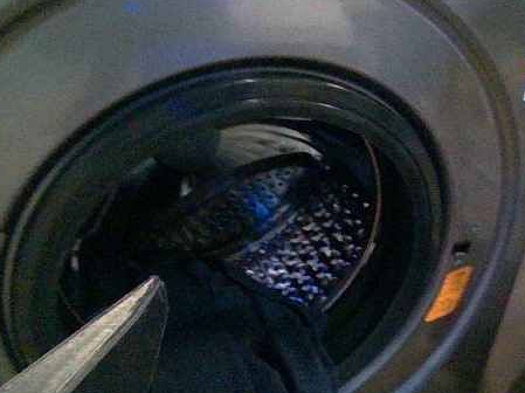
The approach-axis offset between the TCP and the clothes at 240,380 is 21.7 cm.
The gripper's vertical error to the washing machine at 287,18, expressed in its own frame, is 2.9 cm up.
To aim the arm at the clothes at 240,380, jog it 7.3 cm to the left and 28.8 cm down.
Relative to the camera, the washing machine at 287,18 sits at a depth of 26.8 cm.
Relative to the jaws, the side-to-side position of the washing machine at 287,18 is 2.2 cm to the left.
